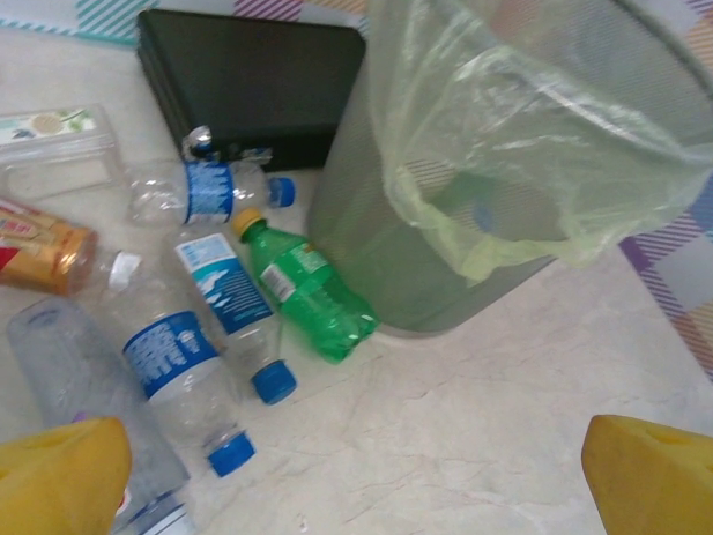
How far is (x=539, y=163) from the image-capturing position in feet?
0.787

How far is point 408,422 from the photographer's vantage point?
0.407 meters

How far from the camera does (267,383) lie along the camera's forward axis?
337mm

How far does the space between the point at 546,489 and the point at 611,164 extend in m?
0.323

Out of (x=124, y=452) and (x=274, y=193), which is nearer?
(x=124, y=452)

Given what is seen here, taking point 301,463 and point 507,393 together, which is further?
point 507,393

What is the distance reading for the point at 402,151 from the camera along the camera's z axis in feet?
0.836

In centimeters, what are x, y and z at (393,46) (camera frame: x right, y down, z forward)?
(2.1, -12.4, 25.4)

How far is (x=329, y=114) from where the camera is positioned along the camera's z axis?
500 mm

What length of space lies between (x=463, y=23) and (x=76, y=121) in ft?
1.053

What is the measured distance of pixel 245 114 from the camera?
44.9 cm

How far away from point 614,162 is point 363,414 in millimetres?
274

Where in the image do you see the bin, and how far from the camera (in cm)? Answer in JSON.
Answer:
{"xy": [358, 200], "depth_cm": 36.1}

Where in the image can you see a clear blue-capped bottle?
(225, 304)

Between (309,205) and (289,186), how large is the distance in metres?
0.045

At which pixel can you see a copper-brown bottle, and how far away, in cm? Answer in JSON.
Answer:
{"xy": [35, 252], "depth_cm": 31.0}

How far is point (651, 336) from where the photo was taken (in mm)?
613

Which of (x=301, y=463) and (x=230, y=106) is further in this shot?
(x=230, y=106)

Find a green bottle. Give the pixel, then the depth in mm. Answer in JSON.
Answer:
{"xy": [306, 290], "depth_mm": 381}

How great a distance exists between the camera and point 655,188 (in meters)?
0.262

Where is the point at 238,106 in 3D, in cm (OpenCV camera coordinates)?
(-11.8, -16.0, 45.1)
